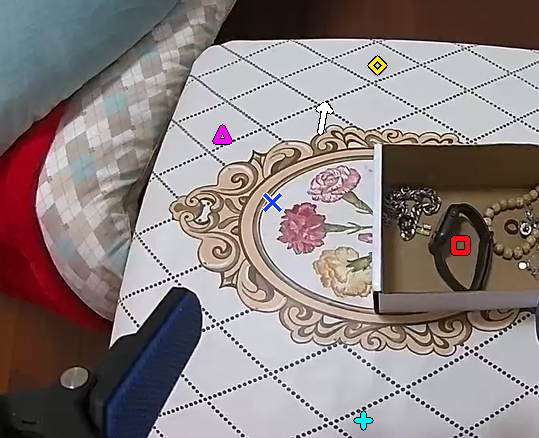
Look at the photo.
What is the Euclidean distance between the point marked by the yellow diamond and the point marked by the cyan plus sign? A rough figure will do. Roughly 0.36 m
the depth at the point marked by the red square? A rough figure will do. Roughly 0.33 m
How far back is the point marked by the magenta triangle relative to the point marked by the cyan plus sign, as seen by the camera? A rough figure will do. Roughly 0.14 m
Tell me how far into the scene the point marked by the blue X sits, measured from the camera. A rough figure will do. Roughly 0.39 m
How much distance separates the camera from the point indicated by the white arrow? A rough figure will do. Roughly 0.42 m
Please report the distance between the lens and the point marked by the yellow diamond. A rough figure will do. Roughly 0.43 m
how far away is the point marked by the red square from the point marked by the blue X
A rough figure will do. Roughly 0.18 m
